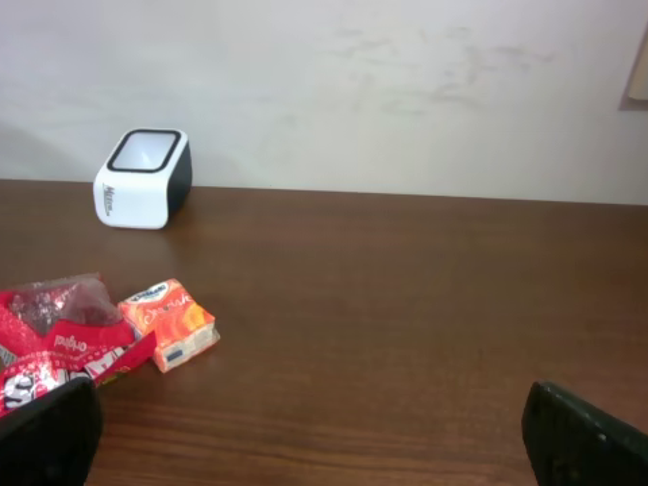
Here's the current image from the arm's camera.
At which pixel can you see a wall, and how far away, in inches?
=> <424, 81>, 21.8in
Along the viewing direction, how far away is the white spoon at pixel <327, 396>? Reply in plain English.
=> There isn't a white spoon in this view.
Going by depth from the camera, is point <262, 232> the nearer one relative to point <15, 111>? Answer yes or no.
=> yes
